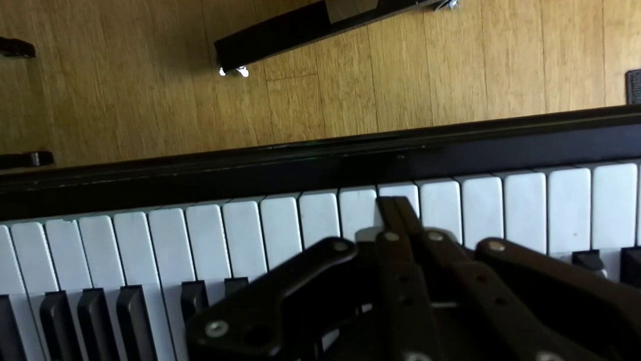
The bench leg at pixel (280, 40) has a depth from the camera of 77.3 centimeters.
Relative to the camera, the spot at (74, 294) sits at a depth of 24.2 centimeters.
As for the spot at (404, 171) and the spot at (21, 90), the farther away is the spot at (21, 90).
Of the spot at (517, 176) and the spot at (622, 20), the one in front from the camera's view is the spot at (517, 176).
From where the picture was taken, the spot at (496, 218) is about 21.1 centimeters away.
